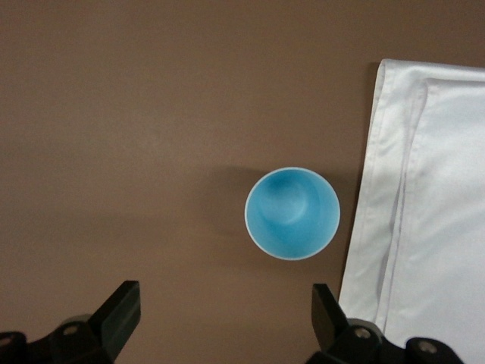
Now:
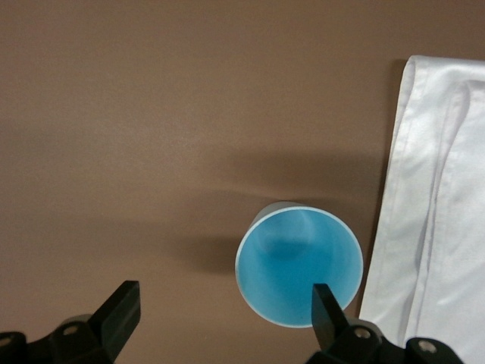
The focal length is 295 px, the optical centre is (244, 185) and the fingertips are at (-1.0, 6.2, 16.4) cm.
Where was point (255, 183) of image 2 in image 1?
[258, 161]
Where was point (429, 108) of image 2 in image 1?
[398, 100]
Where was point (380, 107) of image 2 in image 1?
[359, 99]
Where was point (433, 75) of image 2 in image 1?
[399, 74]
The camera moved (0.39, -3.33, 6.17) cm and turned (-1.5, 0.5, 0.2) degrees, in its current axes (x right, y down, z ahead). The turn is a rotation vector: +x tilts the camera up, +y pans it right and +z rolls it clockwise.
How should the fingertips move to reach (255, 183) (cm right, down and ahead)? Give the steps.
Same point in image 1: (258, 161)
Lens distortion: small
With the camera's turn undone = (258, 161) rotated by (1.5, -0.5, -0.2) degrees = (255, 153)
Disparity in y = 153 - 183 = -30 px
Pixels from centre = 153 - 185 = -32 px
Depth = (focal length · move down - pixels from centre · move ahead) / disparity = (295 · (-3.33) - (-32) · 6.17) / (-30) = (-982.35 - (-197.44)) / (-30) = -784.91 / (-30) = 26.2 cm
Right of the camera = (x - centre x) · depth / focal length = (255 - 244) · 26.2 / 295 = 1.0 cm
Down from the camera = (y - centre y) · depth / focal length = (183 - 185) · 26.2 / 295 = -0.2 cm
From the fingertips = (right, down, depth) - fingertips = (1.0, -0.2, 26.2) - (-1.0, 6.2, 16.4) = (2.0, -6.4, 9.8) cm
Between the fingers? no
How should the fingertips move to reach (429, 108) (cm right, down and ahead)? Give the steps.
Same point in image 1: (398, 100)
Lens distortion: small
With the camera's turn undone = (398, 100) rotated by (1.5, -0.5, -0.2) degrees = (396, 91)
Disparity in x = 396 - 429 = -33 px
Pixels from centre = 396 - 244 = 152 px
Depth = (focal length · move right - pixels from centre · move ahead) / disparity = (295 · 0.39 - 152 · 6.17) / (-33) = (115.05 - 937.84) / (-33) = -822.79 / (-33) = 24.9 cm
Right of the camera ≈ 15.8 cm
Down from the camera ≈ -6.5 cm
From the fingertips = (right, down, depth) - fingertips = (15.8, -6.5, 24.9) - (-1.0, 6.2, 16.4) = (16.8, -12.7, 8.5) cm
Between the fingers? no
